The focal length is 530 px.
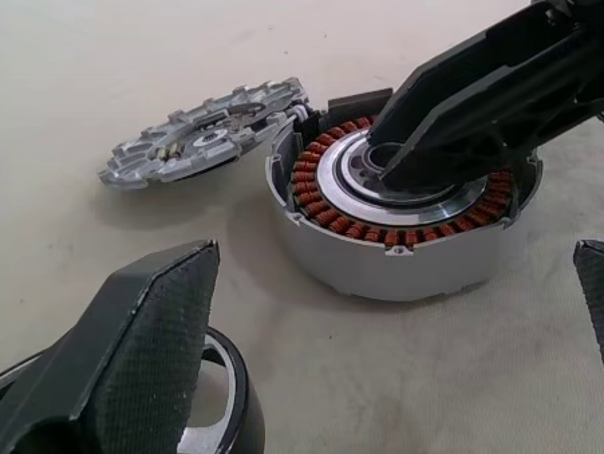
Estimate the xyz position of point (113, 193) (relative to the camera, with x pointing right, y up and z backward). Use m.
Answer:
(-0.078, 0.014, -0.228)

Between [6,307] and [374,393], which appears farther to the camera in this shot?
[6,307]

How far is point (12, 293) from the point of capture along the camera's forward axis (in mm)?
196

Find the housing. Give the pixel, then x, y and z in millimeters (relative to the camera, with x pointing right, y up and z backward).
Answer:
(385, 269), at (24, -12, -153)

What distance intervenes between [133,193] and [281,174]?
0.070 m

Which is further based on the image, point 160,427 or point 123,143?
point 123,143

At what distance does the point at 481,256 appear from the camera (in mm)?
154

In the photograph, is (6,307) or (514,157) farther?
(6,307)

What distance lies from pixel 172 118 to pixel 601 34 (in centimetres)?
18.0

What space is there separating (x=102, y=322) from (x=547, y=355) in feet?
0.402

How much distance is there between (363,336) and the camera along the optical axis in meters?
0.159

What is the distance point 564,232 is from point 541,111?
0.185 feet

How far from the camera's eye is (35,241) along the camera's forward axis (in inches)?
8.43

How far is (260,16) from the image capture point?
1.141 ft

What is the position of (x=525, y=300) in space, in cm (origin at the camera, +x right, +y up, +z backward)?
(6.9, -2.3, -16.0)

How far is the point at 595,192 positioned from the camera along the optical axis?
19.1 cm

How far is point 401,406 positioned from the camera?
140 millimetres

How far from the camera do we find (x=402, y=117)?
18.5cm
